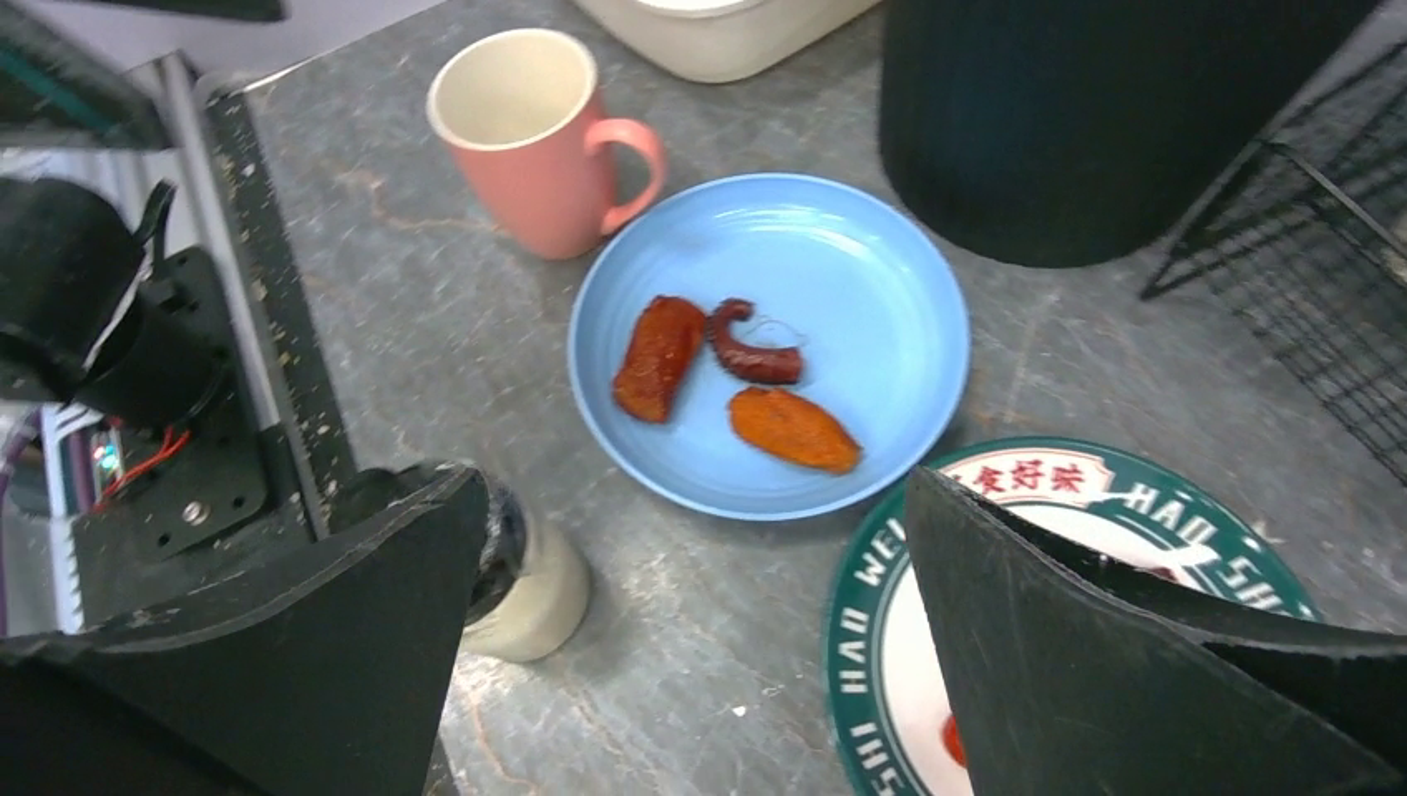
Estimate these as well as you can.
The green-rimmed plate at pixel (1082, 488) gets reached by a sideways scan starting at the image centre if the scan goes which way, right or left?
Right.
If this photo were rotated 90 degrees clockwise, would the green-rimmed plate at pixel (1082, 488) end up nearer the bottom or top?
Bottom.
